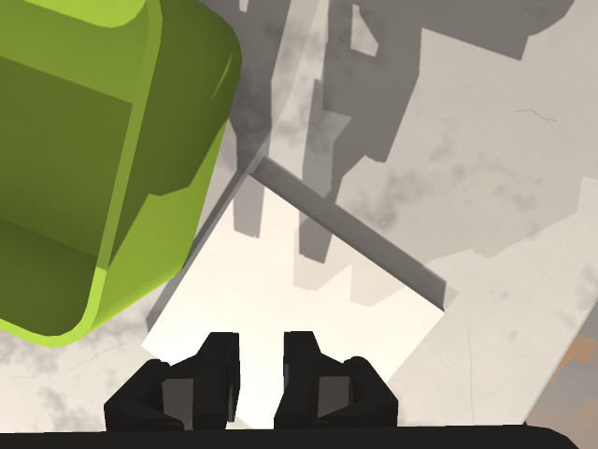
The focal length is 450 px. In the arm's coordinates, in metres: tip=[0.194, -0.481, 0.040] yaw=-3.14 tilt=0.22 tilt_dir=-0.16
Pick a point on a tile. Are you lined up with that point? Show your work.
Tile: pixel (287, 289)
Spot straight below the gripper: (280, 325)
Error right in the picture ≈ 0.003 m
Error up in the picture ≈ 0.016 m
Picture right, in the arm's axes = (cos(yaw), sin(yaw)) = (cos(-3.14), sin(-3.14)) = (-1.000, -0.002)
Picture up, in the arm's axes = (-sin(yaw), cos(yaw)) = (0.002, -1.000)
Move = error right × picture right + error up × picture up = 0.003 × (-1.000, -0.002) + 0.016 × (0.002, -1.000) = (-0.003, -0.016) m
Goal = tip + move = (0.194, -0.481) + (-0.003, -0.016) = (0.191, -0.497) m
Length of the move = √((-0.003)² + (-0.016)²) = 0.016 m
Lined up (within 0.02 m)? 0.016 < 0.02, so yes
